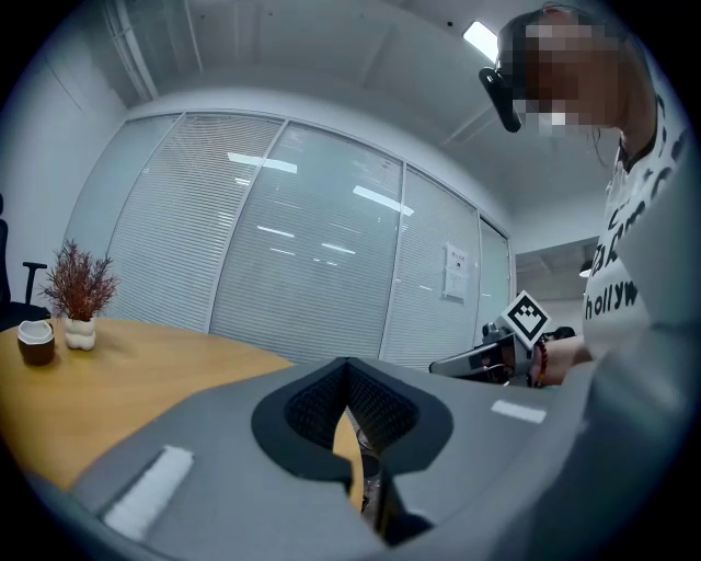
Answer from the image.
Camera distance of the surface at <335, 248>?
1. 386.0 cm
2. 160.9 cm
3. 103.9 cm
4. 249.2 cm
3. 103.9 cm
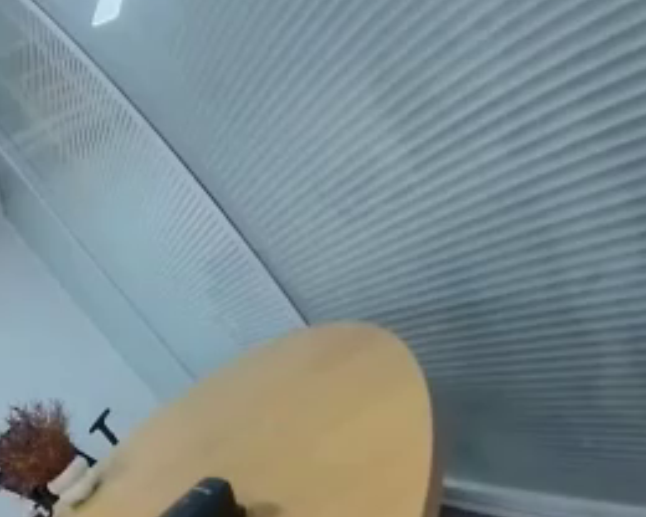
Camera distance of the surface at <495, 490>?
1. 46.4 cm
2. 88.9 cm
2. 88.9 cm
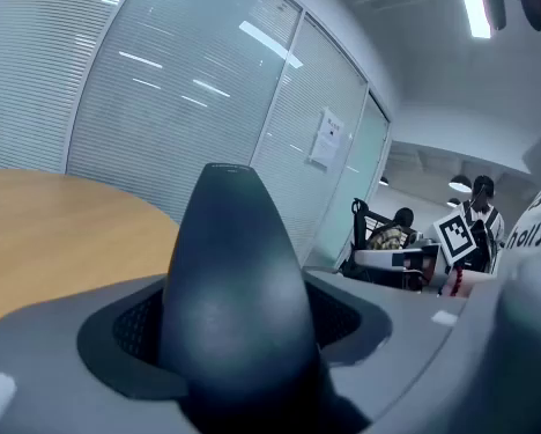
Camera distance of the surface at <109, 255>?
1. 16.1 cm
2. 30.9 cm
2. 30.9 cm
